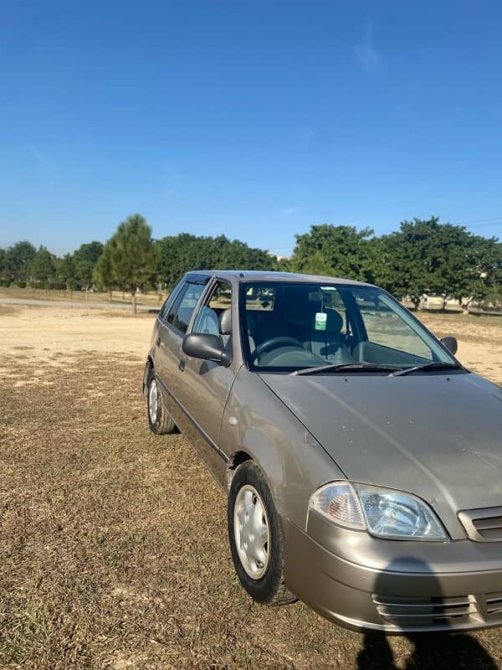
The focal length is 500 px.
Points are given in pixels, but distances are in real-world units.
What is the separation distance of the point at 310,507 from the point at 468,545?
2.06ft

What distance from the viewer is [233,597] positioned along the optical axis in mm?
2605

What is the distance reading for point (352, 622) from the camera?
6.53 ft

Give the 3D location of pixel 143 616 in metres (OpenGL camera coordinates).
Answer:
(-0.52, -1.36, -2.42)

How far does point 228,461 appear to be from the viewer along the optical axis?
2.90 m

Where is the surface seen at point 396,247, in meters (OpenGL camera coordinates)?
(17.64, 10.56, -60.47)

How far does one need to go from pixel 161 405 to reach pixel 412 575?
11.6 feet

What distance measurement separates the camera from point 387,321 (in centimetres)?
393

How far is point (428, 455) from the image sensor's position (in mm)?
2180

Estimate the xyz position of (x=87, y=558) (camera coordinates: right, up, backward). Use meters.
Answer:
(-0.95, -1.30, -2.92)

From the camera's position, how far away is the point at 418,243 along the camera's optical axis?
2263 inches

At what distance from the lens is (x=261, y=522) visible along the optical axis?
2496mm

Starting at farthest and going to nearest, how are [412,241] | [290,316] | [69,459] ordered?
[412,241], [69,459], [290,316]

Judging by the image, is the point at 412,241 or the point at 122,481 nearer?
the point at 122,481

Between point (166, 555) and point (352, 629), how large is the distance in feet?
4.46

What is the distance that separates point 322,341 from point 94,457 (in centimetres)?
242

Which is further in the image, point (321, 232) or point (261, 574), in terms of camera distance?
point (321, 232)

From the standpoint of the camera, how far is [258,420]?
263 cm

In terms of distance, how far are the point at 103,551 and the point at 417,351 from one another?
2490mm

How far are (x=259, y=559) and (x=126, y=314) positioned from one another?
2970 cm

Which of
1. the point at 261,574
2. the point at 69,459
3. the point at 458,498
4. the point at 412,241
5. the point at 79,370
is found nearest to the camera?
the point at 458,498

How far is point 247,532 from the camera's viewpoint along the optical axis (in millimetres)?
2623

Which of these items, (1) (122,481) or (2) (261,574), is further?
(1) (122,481)
